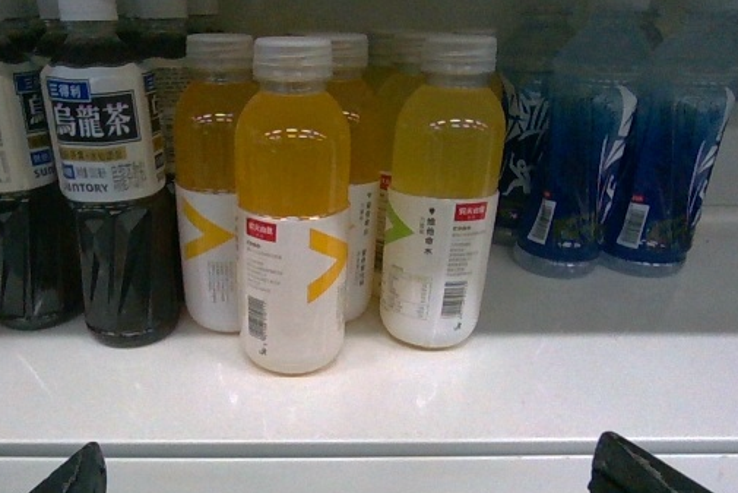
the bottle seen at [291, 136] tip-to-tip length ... 18.3 cm.
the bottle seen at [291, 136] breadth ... 5.8 cm.
